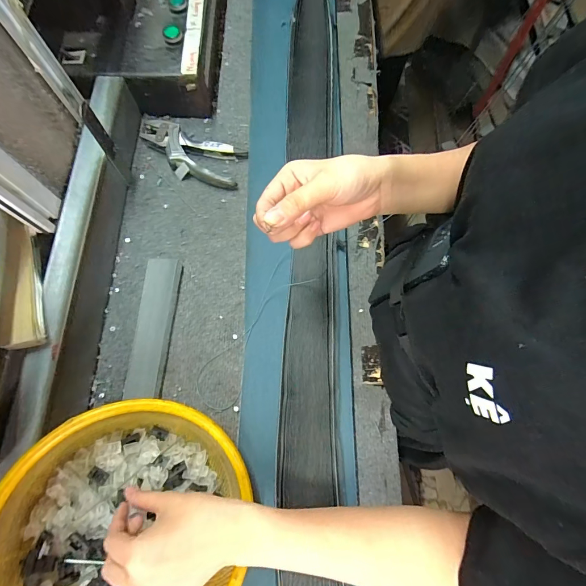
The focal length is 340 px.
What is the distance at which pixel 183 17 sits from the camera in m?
0.555

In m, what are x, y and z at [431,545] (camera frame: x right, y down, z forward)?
(0.122, 0.222, 0.296)

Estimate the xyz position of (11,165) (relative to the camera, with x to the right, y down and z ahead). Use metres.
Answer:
(-0.307, -0.139, 0.366)

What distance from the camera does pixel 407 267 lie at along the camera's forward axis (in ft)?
1.259

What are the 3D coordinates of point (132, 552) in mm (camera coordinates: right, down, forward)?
(-134, 215, 279)

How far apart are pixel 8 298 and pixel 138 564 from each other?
304mm

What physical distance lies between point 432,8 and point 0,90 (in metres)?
1.114

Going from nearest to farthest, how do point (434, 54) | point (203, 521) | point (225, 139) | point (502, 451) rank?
point (502, 451)
point (203, 521)
point (225, 139)
point (434, 54)

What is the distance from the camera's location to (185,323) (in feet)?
1.535

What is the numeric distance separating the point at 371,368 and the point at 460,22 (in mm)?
1572

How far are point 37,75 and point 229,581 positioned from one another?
0.601 meters

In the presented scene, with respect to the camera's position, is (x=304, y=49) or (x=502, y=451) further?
(x=304, y=49)

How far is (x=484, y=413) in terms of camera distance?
21.0cm

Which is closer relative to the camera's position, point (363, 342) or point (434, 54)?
point (363, 342)

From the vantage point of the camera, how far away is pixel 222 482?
0.398m

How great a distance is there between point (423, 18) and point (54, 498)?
53.06 inches

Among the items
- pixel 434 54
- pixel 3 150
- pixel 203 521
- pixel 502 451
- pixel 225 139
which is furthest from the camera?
pixel 434 54

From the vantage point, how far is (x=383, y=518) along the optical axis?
321mm

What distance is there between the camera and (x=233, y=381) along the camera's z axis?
0.447 m

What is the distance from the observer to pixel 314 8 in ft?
2.006

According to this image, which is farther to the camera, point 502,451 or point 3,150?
point 3,150

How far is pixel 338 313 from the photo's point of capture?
1.502 feet
